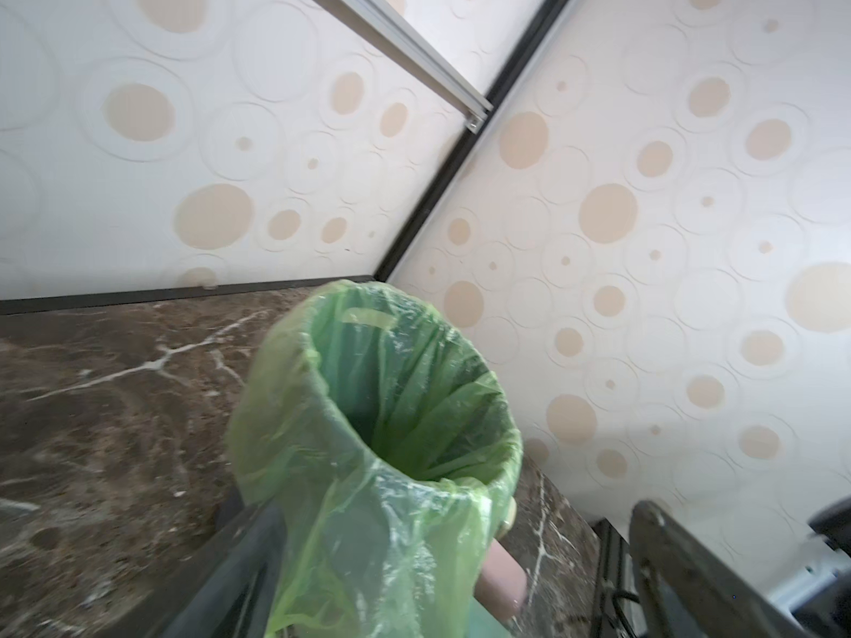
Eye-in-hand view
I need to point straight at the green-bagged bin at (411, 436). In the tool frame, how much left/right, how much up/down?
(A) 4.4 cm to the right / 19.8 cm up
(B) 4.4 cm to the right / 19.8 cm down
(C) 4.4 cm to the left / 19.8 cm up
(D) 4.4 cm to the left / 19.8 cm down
(D) 4.4 cm to the left / 19.8 cm down
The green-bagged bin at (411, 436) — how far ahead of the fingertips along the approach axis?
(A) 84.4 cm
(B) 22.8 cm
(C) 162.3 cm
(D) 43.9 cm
(B) 22.8 cm
